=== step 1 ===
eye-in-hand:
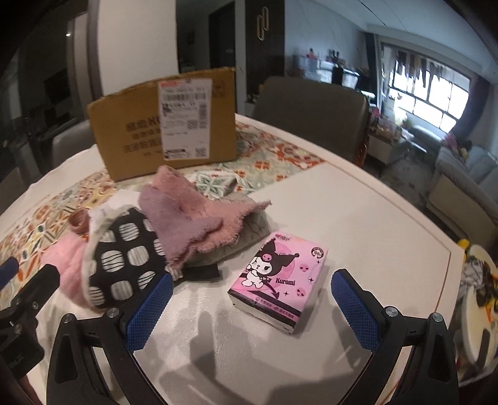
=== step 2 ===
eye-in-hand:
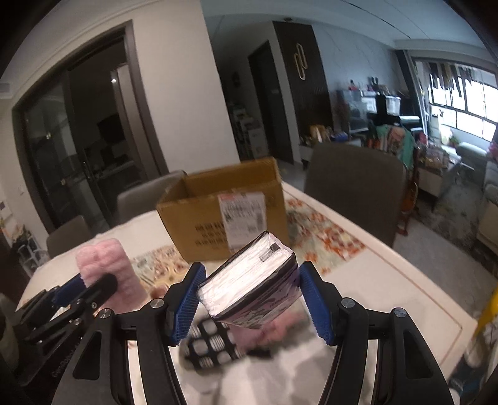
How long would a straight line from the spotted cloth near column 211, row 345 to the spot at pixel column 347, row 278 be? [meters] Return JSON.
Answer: {"result_m": 0.232}
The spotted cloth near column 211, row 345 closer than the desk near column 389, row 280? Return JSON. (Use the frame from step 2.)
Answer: {"result": true}
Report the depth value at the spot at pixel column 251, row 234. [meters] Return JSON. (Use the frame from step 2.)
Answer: {"result_m": 0.349}
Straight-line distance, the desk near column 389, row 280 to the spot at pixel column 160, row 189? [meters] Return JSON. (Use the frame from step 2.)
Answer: {"result_m": 0.808}
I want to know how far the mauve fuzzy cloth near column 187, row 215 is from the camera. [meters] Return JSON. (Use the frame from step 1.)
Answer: {"result_m": 0.169}
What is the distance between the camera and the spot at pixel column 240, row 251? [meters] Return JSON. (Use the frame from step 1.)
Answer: {"result_m": 0.177}
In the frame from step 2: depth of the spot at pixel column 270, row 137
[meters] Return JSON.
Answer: {"result_m": 3.377}
